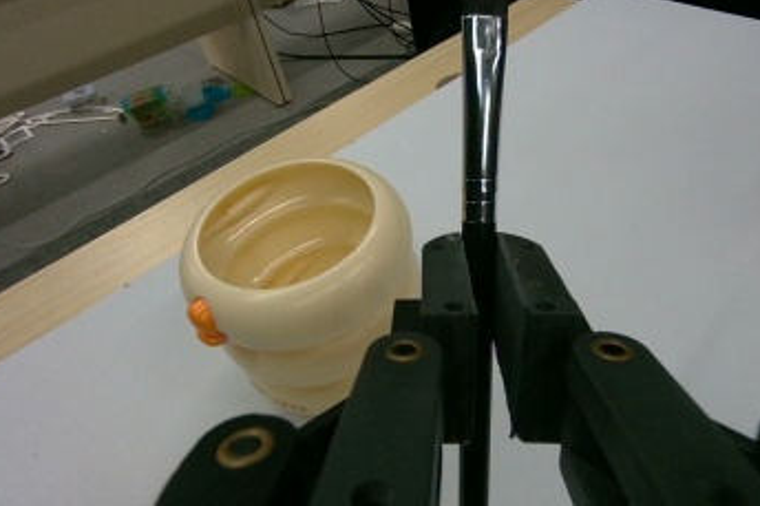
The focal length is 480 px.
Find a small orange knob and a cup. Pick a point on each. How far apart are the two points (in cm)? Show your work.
Small orange knob: pixel (213, 336), depth ≈ 19.2 cm
Cup: pixel (297, 257), depth ≈ 26.6 cm
Difference across the image ≈ 3.2 cm
Depth difference = 26.6 - 19.2 = 7.4 cm
Distance = sqrt(difference across the image^2 + depth difference^2) = sqrt(3.2^2 + 7.4^2) = 8.1 cm
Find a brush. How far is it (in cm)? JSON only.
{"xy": [476, 25], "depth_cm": 8.7}
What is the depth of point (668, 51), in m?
0.460
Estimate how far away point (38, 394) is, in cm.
27.6
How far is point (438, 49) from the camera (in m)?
0.549
